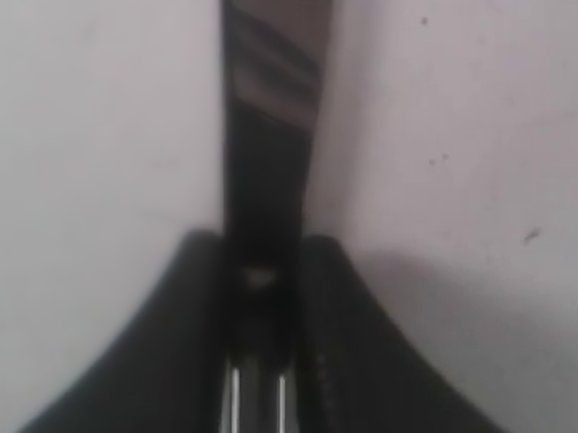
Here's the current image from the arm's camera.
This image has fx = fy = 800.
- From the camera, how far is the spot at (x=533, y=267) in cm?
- ~13.0cm
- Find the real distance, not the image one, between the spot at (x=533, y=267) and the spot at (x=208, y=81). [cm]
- ~5.9cm
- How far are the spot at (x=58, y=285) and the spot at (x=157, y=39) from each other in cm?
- ~4.1cm
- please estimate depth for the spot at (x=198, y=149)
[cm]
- ~12.2cm
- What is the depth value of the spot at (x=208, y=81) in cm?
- ~12.0cm
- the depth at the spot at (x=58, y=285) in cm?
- ~12.5cm
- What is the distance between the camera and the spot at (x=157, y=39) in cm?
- ~11.8cm
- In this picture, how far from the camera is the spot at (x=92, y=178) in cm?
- ~12.2cm
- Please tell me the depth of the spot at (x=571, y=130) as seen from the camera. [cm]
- ~12.6cm
